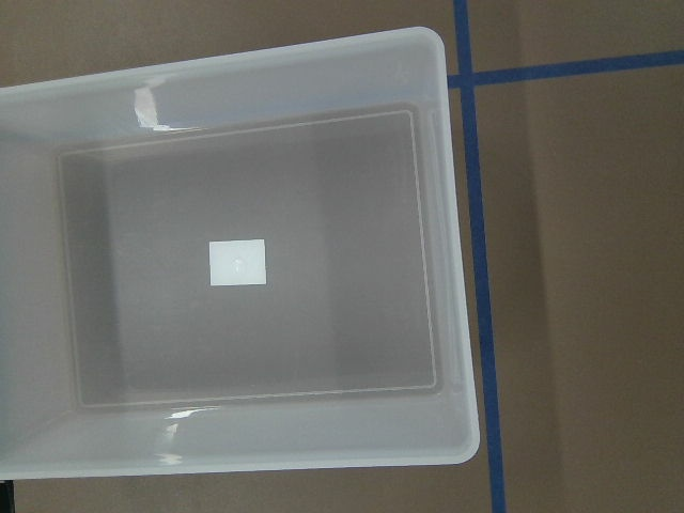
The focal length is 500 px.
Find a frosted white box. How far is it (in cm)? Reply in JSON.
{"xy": [310, 150], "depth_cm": 38.0}
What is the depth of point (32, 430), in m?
0.35
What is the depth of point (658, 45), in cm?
35.3
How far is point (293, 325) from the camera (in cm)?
38.2
